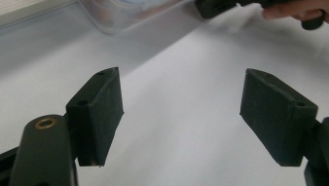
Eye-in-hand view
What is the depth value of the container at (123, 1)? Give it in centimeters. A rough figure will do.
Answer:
15 centimeters
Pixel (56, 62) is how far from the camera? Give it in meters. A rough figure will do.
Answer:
0.18 meters
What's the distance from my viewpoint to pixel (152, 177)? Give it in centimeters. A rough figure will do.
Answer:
15 centimeters
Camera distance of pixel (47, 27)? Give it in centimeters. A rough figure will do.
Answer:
19 centimeters
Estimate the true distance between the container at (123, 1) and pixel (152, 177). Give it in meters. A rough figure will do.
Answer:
0.13 meters
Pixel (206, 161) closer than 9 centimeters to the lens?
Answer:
No
